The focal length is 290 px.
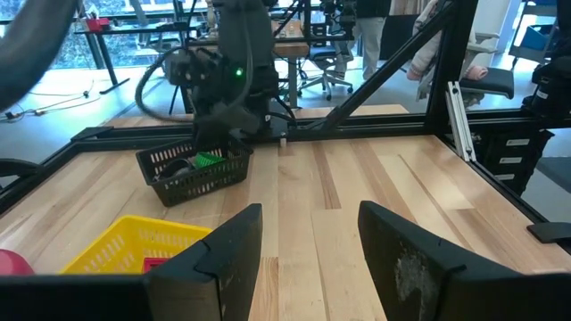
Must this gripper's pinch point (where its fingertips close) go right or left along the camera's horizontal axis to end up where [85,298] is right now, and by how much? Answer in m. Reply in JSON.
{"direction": "left", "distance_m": 0.035}

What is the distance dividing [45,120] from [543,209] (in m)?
4.316

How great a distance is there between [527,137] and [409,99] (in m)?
2.146

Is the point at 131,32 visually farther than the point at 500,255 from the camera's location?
Yes

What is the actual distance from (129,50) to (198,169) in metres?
4.512

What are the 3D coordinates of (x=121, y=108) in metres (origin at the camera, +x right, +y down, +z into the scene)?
(-1.895, -0.628, 3.281)

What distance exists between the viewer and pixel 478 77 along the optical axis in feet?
6.461

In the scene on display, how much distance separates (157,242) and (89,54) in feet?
16.027

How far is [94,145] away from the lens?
1.905 feet

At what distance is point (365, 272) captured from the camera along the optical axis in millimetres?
307

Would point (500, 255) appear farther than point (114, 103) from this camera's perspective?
No

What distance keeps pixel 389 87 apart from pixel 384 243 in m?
3.098

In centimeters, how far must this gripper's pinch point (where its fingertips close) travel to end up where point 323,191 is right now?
32.8

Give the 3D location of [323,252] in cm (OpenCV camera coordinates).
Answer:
(4.1, 10.3, 33.2)

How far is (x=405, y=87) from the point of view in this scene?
289.2 centimetres

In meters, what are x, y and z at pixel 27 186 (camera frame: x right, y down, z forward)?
(-0.421, 0.038, 0.463)

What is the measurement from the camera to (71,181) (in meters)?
0.489

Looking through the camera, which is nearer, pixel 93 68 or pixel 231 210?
pixel 231 210

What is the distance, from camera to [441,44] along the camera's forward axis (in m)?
0.506

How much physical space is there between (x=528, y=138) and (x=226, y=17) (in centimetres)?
62.8

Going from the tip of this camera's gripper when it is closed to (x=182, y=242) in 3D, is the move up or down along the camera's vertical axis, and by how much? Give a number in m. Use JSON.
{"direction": "down", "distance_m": 0.062}

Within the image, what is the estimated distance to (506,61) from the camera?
3.410 m

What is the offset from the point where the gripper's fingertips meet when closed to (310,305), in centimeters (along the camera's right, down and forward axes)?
(1.2, 11.8, 16.7)

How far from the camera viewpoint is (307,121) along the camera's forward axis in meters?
0.614

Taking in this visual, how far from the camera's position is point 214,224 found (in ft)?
1.255

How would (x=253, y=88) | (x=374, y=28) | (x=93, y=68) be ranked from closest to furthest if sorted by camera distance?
(x=253, y=88)
(x=374, y=28)
(x=93, y=68)

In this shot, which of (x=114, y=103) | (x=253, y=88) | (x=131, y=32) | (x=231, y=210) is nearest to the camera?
(x=231, y=210)
